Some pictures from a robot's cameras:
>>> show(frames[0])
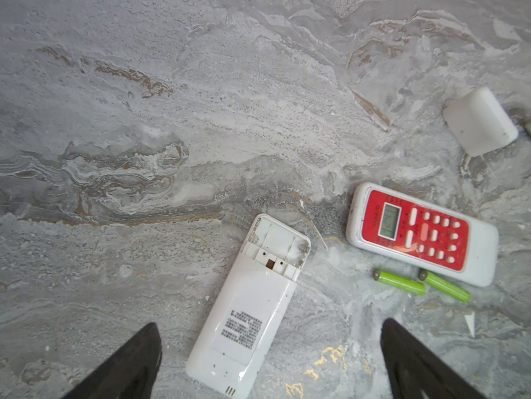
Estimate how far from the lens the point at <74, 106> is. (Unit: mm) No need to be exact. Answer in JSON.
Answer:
{"estimate_mm": 204}
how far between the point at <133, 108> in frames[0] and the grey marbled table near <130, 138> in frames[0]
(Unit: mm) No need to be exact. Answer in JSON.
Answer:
{"estimate_mm": 27}
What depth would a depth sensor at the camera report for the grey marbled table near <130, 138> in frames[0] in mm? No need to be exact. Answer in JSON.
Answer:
{"estimate_mm": 203}
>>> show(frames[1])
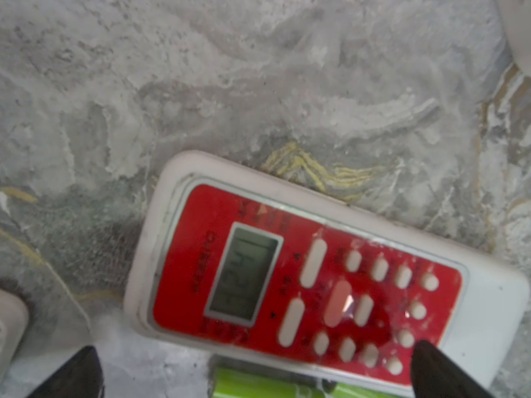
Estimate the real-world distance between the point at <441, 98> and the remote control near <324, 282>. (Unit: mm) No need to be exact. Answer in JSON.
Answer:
{"estimate_mm": 72}
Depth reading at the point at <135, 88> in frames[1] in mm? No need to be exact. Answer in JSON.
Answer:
{"estimate_mm": 92}
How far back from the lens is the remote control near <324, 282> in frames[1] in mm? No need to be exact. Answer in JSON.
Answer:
{"estimate_mm": 99}
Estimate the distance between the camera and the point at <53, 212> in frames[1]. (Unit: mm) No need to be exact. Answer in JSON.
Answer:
{"estimate_mm": 95}
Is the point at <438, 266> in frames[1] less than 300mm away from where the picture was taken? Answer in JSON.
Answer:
{"estimate": true}
